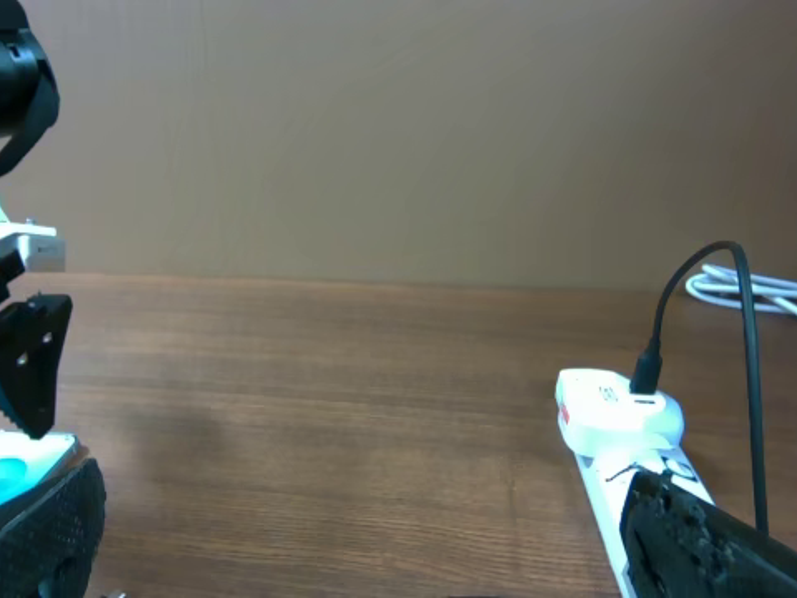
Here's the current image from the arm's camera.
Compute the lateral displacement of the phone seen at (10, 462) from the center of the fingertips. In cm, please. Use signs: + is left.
+23.6
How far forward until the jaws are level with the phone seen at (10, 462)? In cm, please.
20.3
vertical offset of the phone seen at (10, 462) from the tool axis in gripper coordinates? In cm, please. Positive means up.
-17.5
